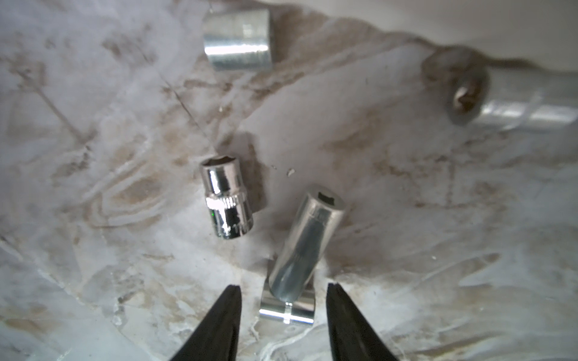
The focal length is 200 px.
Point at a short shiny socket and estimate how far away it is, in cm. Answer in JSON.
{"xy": [227, 199], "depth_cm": 7.6}
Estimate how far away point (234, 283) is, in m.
0.112
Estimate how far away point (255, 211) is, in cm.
9.5
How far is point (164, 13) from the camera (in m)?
0.070
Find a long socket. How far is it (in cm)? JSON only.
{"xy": [308, 237], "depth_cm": 7.9}
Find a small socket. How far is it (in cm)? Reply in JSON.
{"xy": [286, 308], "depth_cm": 9.6}
